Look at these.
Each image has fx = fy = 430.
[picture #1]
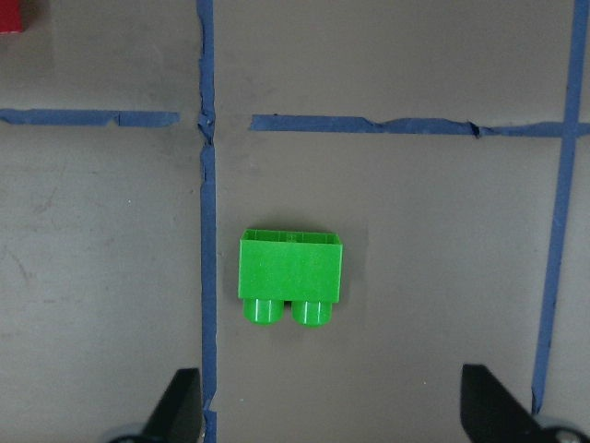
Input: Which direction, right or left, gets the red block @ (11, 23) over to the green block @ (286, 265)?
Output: right
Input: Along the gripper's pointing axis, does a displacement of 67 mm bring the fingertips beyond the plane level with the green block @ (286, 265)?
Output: No.
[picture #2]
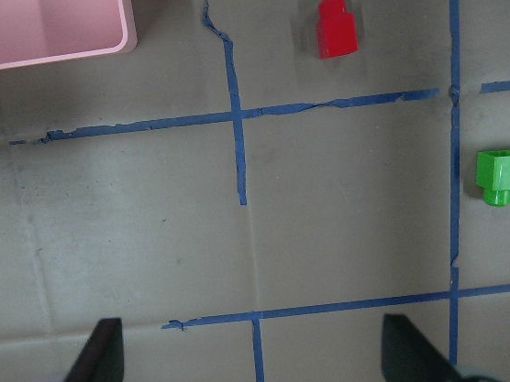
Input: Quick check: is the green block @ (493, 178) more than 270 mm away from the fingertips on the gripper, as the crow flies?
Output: Yes.
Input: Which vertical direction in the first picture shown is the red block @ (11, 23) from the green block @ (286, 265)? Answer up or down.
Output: up
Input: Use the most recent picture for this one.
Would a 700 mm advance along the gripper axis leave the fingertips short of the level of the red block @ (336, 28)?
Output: No.
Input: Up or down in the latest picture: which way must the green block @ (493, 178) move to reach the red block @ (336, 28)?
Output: up
